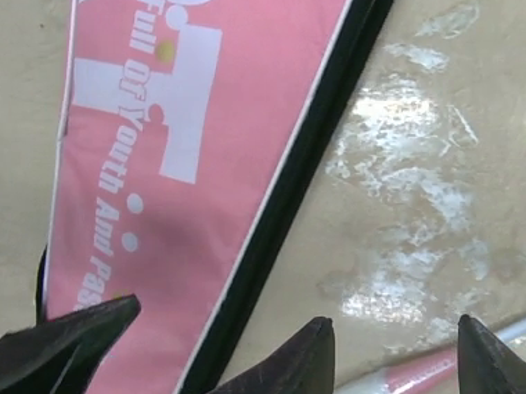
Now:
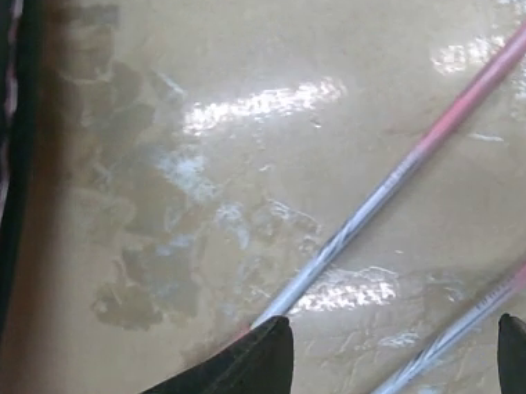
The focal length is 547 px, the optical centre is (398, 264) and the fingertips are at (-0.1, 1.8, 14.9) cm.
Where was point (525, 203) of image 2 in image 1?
out of view
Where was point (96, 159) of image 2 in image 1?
[370, 167]
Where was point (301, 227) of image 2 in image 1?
out of view
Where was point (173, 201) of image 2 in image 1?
[431, 222]
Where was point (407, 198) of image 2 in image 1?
out of view
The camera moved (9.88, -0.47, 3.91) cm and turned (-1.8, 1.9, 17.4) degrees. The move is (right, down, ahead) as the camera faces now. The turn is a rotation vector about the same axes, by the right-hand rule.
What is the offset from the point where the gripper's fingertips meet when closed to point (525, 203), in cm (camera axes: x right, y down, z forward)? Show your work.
Match in image 1: out of view, so can't triangulate
Depth ≈ 20.9 cm
Right of the camera = (x - centre x) · depth / focal length = (525 - 398) · 20.9 / 547 = 4.9 cm
Down from the camera = (y - centre y) · depth / focal length = (203 - 264) · 20.9 / 547 = -2.3 cm
From the fingertips = (right, down, depth) - fingertips = (4.9, -2.3, 20.9) - (-0.1, 1.8, 14.9) = (5.0, -4.1, 6.0) cm
If I closed now, would that point be between the fingertips? no
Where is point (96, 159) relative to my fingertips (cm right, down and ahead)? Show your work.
Match in image 1: (370, 167)
Lens distortion: small
Without the rotation = (370, 167) rotated by (1.8, -1.9, -17.4) degrees = (321, 165)
Shift in x = 321 - 96 = 225 px
Pixels from centre = 321 - 398 = -77 px
Depth = (focal length · move right - pixels from centre · move ahead) / shift = (547 · 9.88 - (-77) · 3.91) / 225 = (5404.36 - (-301.07)) / 225 = 5705.43 / 225 = 25.4 cm
Right of the camera ≈ -14.3 cm
Down from the camera ≈ -4.9 cm
From the fingertips = (right, down, depth) - fingertips = (-14.3, -4.9, 25.4) - (-0.1, 1.8, 14.9) = (-14.2, -6.7, 10.5) cm
If I closed now, would that point be between the fingertips? no
